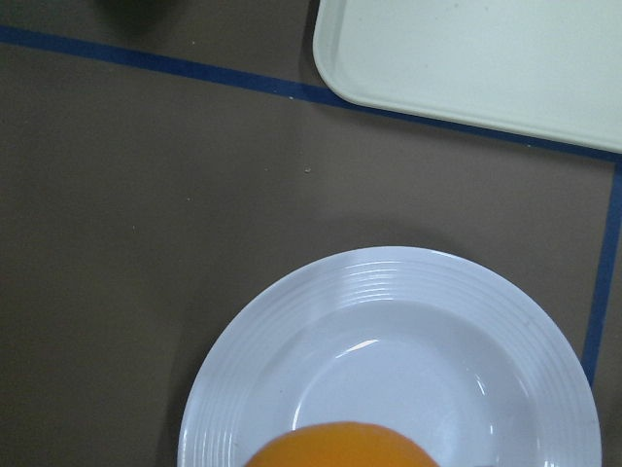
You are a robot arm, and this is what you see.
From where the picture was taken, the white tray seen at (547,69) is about 27.8 cm away.
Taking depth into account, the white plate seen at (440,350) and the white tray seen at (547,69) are 18.4 cm apart.
